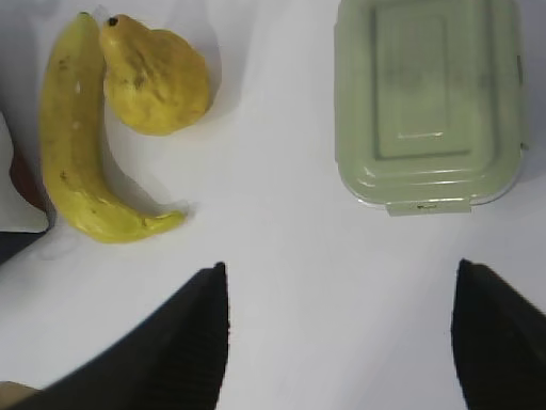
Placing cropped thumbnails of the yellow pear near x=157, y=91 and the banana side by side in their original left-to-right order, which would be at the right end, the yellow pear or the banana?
the yellow pear
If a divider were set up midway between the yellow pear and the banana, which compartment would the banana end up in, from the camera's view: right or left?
left
